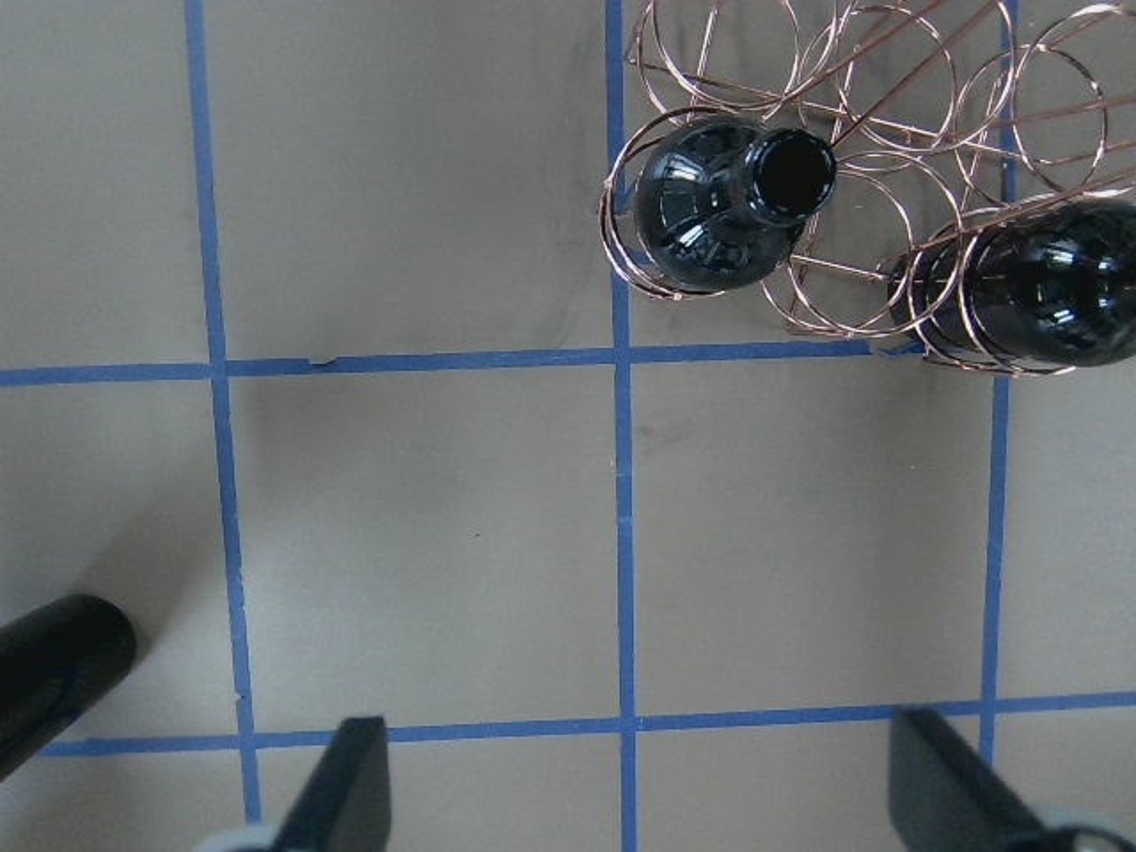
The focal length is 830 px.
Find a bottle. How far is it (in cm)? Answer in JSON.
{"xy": [755, 169], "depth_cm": 25.2}
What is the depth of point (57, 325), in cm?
49.2
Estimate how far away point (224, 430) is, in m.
0.50
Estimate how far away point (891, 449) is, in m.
0.52
